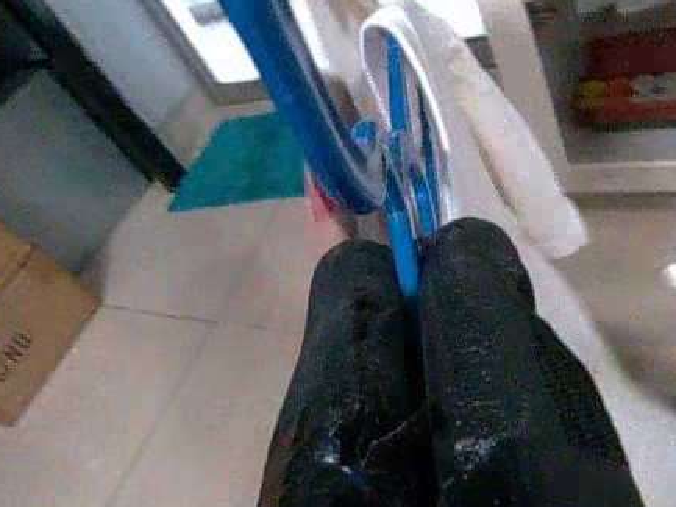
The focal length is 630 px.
**Question:** Next, the distance between the surface at (497, 292) and the surface at (611, 70). Use centimeters. Round it.
**Answer:** 95cm.

**Question:** Which one is closer to the lens, the surface at (497, 292) or the surface at (106, 454), in this image?
**Answer:** The surface at (497, 292).

**Question:** Which of these is closer to the viewer: the surface at (611, 70) or the surface at (361, 436)?
**Answer:** The surface at (361, 436).

**Question:** Which one is closer to the lens, the surface at (219, 367) or the surface at (416, 281), in this image?
**Answer:** The surface at (416, 281).

